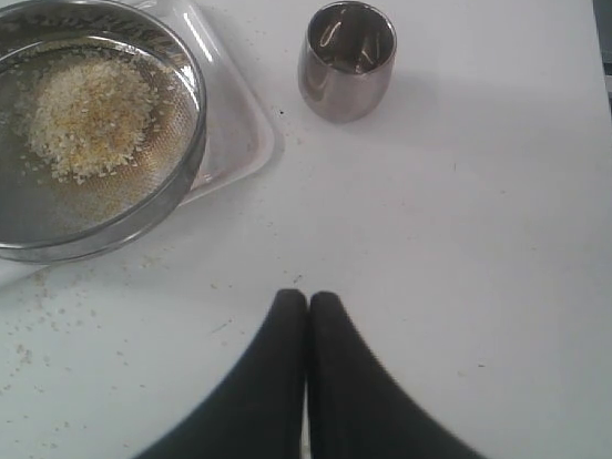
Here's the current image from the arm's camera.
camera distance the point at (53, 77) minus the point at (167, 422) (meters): 0.09
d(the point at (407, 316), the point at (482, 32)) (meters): 0.29
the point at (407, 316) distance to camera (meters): 0.40
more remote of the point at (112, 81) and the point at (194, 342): point at (112, 81)
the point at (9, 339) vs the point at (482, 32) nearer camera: point at (9, 339)
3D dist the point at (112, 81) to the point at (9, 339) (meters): 0.22
